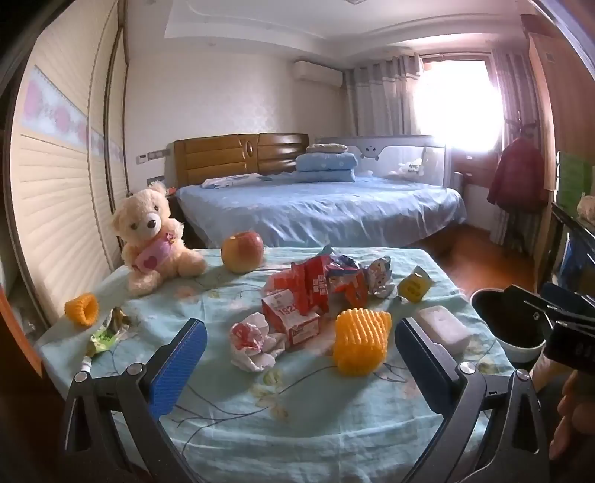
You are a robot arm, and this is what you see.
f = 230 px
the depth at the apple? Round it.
45 centimetres

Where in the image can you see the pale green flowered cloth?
(260, 419)

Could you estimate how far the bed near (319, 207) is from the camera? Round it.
78 centimetres

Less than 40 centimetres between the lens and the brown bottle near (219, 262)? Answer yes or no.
The camera can't see the brown bottle from here.

